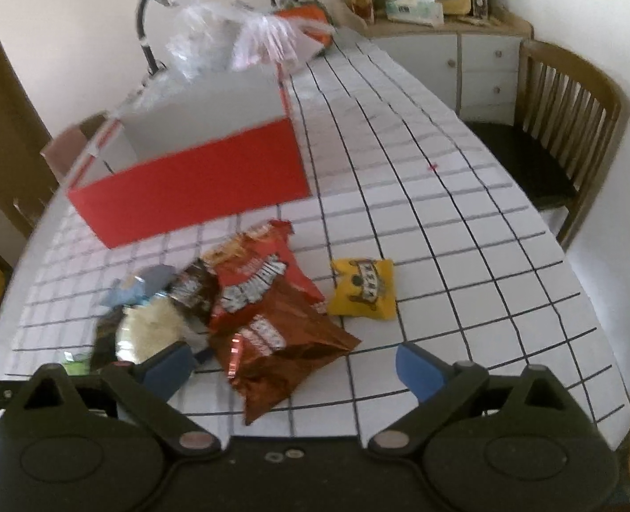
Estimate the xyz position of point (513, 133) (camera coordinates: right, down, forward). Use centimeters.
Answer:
(67.3, -41.6, 91.9)

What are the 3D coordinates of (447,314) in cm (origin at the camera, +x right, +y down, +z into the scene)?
(10.9, 4.6, 25.1)

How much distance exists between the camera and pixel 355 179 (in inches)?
14.80

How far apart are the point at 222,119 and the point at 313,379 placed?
412 mm

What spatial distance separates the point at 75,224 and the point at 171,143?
0.699ft

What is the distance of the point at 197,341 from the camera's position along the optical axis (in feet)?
0.842

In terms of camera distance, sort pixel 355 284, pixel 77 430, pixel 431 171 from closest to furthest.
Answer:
pixel 77 430
pixel 355 284
pixel 431 171

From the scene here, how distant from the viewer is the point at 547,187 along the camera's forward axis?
74.9cm

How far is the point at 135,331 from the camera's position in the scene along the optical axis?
0.213 m

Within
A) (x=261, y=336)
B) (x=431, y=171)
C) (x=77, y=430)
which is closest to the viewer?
(x=77, y=430)

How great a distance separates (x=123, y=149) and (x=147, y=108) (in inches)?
2.93

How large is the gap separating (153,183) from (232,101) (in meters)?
0.218

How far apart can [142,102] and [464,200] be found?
83.7cm

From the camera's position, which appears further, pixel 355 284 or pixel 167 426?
pixel 355 284

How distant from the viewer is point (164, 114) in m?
0.448

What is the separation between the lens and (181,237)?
1.198ft

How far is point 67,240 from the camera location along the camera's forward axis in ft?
1.376

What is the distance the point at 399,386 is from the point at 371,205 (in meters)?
0.192

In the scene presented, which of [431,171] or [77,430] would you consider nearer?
[77,430]

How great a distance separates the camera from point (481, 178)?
0.342 meters

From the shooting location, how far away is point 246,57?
62.0 cm

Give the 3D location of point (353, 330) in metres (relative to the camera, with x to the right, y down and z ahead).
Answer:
(0.031, 0.059, 0.258)

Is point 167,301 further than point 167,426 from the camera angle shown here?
Yes
